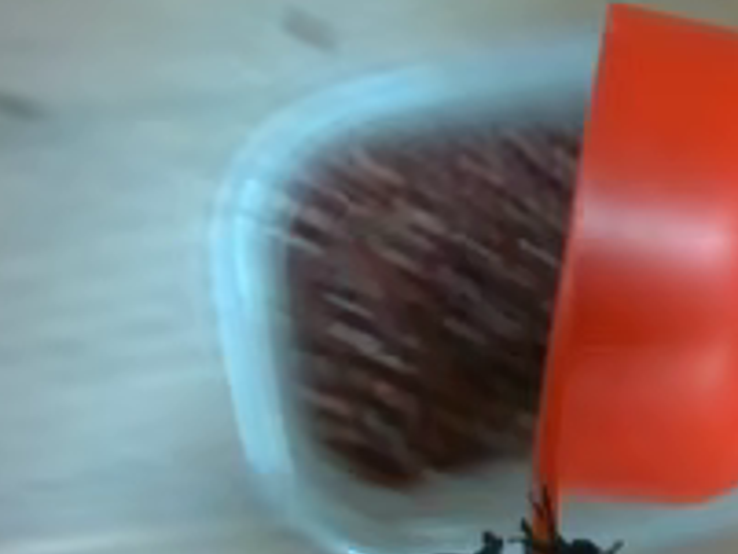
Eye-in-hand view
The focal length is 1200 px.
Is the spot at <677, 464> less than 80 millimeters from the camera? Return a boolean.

false

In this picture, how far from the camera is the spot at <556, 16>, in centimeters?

approximately 35.0 centimeters

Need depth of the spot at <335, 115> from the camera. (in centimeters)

approximately 27.7 centimeters

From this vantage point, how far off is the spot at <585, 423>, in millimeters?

approximately 127 millimeters

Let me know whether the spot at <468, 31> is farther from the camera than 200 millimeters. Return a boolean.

true

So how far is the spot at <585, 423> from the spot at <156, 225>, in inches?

approximately 9.3 inches

